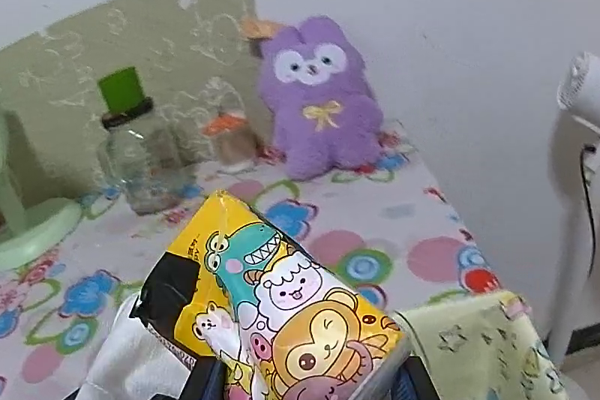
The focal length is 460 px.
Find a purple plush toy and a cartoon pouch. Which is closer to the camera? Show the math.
Purple plush toy: at (313, 85), depth ~ 53.3 cm
Cartoon pouch: at (310, 353), depth ~ 10.5 cm
Depths: 10.5 < 53.3
Closer to the camera: cartoon pouch
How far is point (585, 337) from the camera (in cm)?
104.8
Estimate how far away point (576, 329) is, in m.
1.035
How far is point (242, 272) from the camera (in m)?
0.120
